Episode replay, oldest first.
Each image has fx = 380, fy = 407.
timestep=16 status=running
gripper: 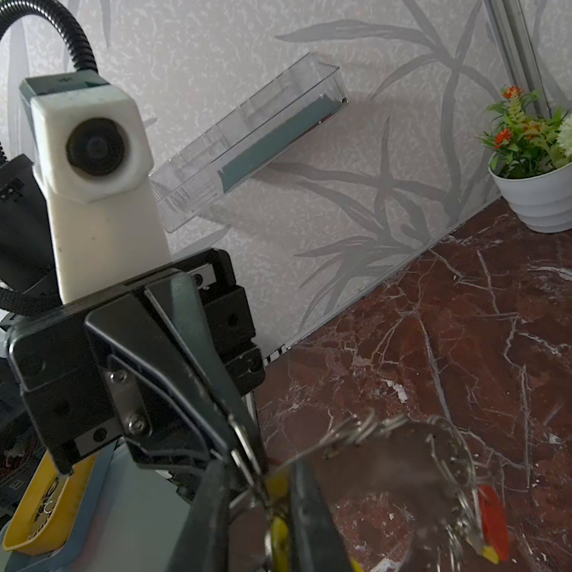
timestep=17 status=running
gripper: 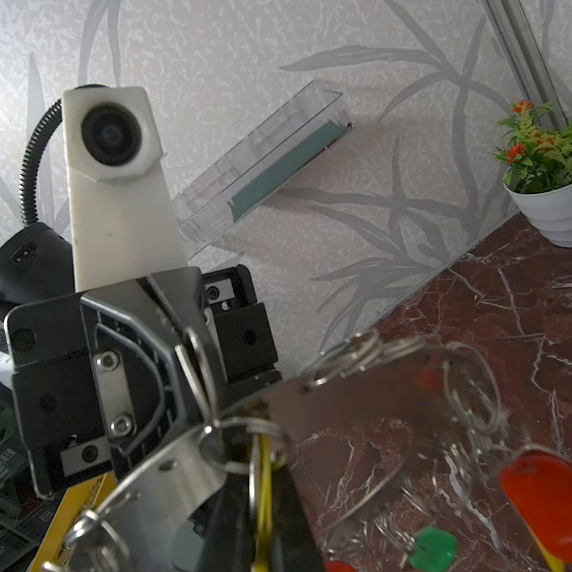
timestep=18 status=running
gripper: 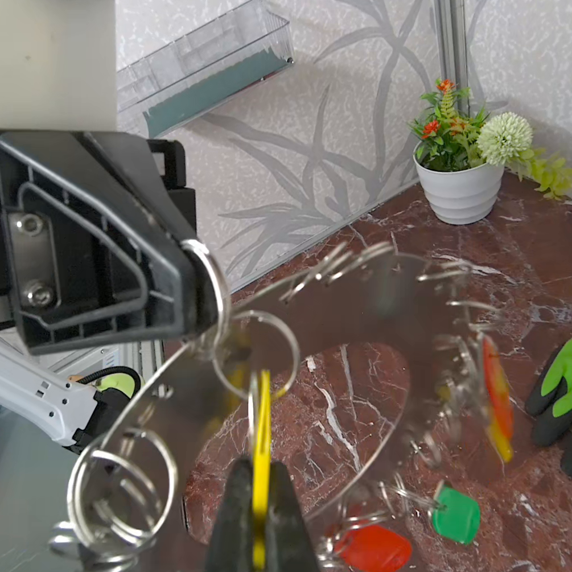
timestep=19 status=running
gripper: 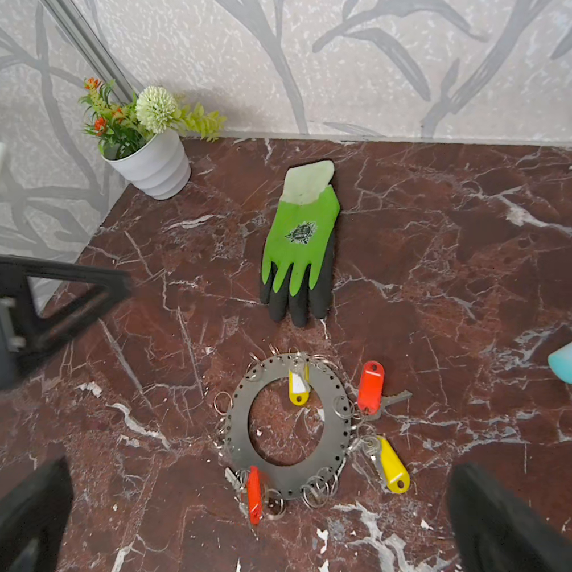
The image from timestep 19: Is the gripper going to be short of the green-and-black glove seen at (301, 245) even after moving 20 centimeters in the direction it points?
Yes
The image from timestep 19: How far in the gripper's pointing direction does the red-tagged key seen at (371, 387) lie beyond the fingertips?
22.9 centimeters
